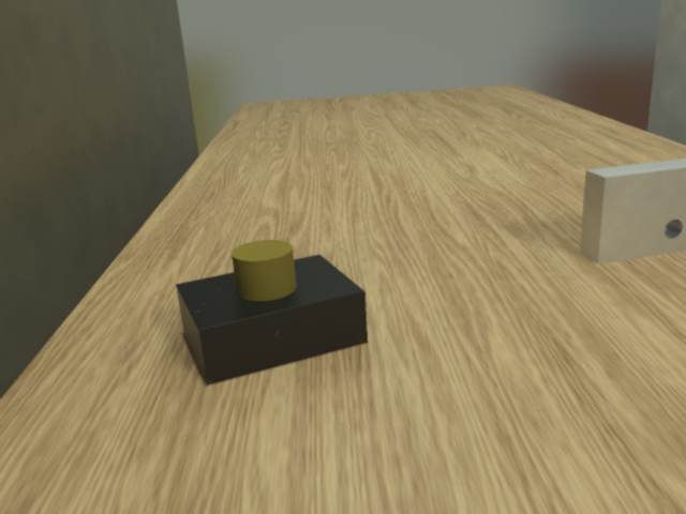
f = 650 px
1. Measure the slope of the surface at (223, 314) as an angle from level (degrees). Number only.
0
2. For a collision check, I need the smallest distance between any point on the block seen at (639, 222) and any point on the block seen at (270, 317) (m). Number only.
0.185
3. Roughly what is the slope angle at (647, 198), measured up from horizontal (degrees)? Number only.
90
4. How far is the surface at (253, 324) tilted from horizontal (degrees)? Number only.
90
